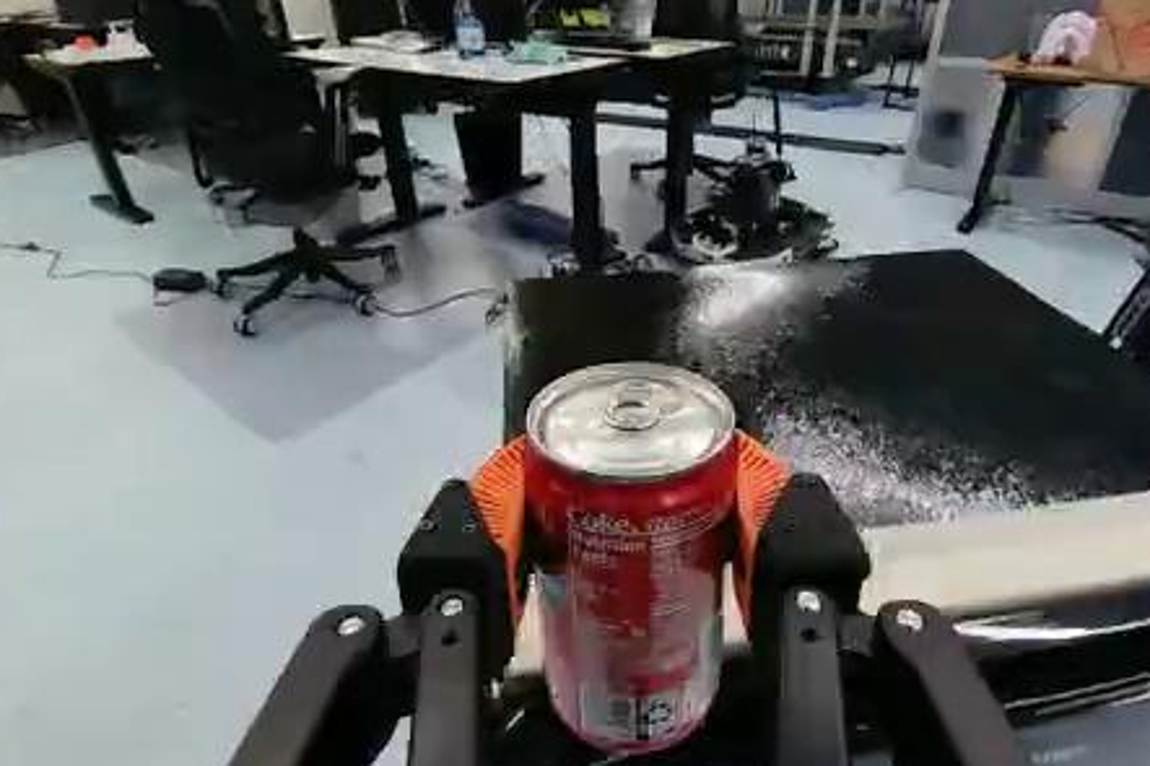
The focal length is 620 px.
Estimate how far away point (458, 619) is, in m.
0.12
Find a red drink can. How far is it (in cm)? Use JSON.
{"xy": [626, 440], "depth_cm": 15.0}
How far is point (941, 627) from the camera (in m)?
0.12
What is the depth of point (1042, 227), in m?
2.98
